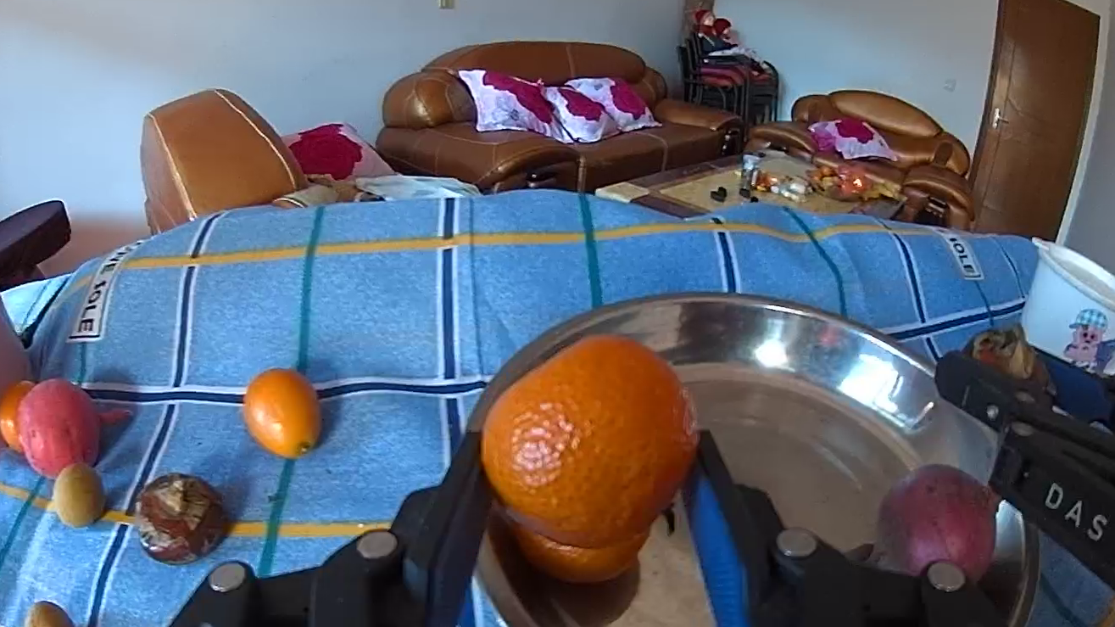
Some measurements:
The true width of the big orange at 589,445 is 4.2 centimeters.
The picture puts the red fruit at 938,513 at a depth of 13.4 centimeters.
